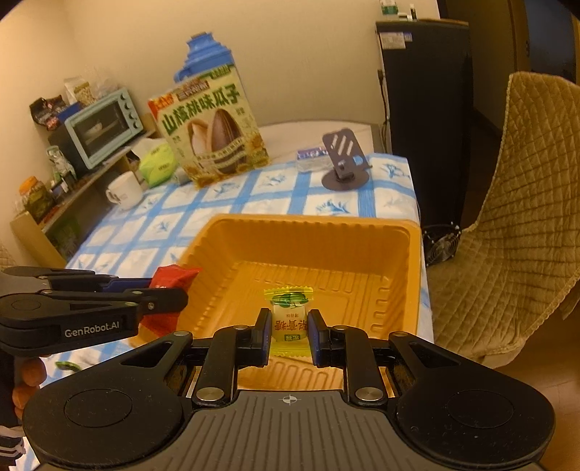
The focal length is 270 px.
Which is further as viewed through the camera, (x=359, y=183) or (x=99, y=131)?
(x=99, y=131)

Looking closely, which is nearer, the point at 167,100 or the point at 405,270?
the point at 405,270

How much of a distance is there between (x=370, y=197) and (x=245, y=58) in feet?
3.278

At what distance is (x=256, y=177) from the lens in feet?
1.906

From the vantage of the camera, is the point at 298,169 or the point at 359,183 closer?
the point at 359,183

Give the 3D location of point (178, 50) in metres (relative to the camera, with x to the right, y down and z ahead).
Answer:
(-0.537, -0.914, 1.019)

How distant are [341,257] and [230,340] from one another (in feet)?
0.825

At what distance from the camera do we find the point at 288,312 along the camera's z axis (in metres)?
0.137

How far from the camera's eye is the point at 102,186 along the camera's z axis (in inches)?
51.24

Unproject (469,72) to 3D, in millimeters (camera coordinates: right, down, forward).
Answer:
(552, -515, 592)

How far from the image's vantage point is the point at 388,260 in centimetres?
29.5

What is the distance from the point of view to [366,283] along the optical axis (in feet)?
1.008

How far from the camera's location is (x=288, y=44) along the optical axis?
0.942 meters

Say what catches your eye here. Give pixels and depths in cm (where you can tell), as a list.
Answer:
- red snack (174, 275)
- toaster oven (101, 127): 109.7 cm
- orange plastic tray (315, 226): 31.5 cm
- sunflower-seed bag (214, 134): 54.1 cm
- small yellow-and-white candy (288, 319): 13.5 cm

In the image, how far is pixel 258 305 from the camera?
1.058 ft

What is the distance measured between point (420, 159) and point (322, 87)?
0.531 meters

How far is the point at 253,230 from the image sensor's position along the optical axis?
35.4 cm

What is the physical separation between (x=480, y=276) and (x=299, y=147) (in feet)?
1.956
